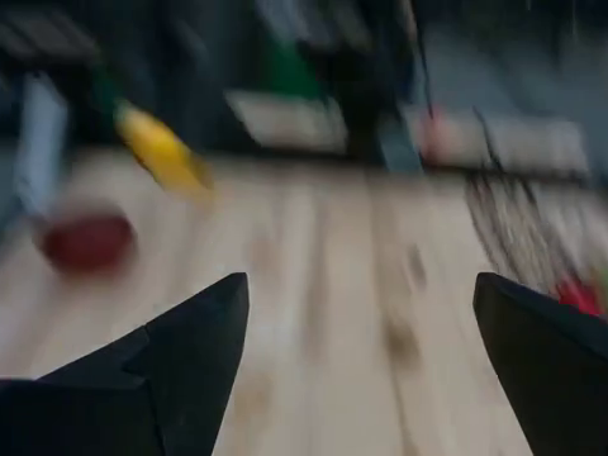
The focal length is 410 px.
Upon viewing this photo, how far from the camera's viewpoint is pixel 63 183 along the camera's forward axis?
1.682 ft

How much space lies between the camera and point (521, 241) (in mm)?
482

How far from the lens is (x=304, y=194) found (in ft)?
1.73

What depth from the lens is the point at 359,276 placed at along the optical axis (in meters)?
0.42

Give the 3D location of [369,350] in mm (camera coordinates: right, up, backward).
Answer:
(57, -106, -357)

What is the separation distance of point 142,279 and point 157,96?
273 mm

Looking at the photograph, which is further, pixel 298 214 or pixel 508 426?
pixel 298 214

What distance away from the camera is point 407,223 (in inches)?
19.50

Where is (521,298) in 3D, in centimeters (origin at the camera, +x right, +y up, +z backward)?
(4.6, -1.5, -8.5)

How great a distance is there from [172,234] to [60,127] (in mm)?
206

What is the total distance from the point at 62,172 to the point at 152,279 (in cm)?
22.7

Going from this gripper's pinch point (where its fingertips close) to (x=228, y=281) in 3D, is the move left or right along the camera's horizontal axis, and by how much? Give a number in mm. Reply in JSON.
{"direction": "left", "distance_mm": 36}

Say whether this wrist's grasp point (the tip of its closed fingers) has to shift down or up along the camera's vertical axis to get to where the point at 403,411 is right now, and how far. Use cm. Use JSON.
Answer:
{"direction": "down", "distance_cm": 12.4}

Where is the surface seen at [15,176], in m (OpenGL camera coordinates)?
(-0.342, 0.061, -0.514)

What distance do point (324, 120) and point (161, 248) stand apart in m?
0.37

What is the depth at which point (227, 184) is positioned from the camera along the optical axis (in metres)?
0.54

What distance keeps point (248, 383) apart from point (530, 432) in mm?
274

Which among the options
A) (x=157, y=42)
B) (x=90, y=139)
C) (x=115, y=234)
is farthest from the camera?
(x=90, y=139)

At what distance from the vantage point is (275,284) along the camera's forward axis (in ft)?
1.34

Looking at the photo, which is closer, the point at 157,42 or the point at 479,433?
the point at 157,42

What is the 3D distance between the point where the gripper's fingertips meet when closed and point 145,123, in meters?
0.10

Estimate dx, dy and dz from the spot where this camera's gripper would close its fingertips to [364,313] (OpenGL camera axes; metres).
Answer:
(0.038, -0.062, -0.279)

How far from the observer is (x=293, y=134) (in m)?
0.64

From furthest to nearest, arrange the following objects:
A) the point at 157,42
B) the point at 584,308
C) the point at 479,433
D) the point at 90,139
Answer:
the point at 90,139
the point at 584,308
the point at 479,433
the point at 157,42

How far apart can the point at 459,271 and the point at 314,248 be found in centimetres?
15.8

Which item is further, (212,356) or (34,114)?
(34,114)

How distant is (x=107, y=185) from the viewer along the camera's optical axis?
0.51 meters
